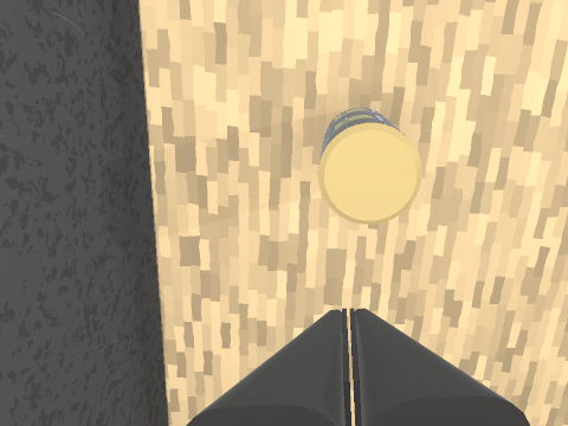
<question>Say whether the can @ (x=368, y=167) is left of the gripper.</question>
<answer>No.</answer>
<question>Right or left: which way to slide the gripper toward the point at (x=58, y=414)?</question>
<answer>left</answer>
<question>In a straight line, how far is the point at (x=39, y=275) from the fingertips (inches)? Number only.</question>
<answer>10.4</answer>
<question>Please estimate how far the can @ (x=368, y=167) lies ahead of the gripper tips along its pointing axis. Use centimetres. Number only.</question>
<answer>14.9</answer>
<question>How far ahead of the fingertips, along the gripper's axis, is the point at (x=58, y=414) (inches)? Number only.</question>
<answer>5.9</answer>
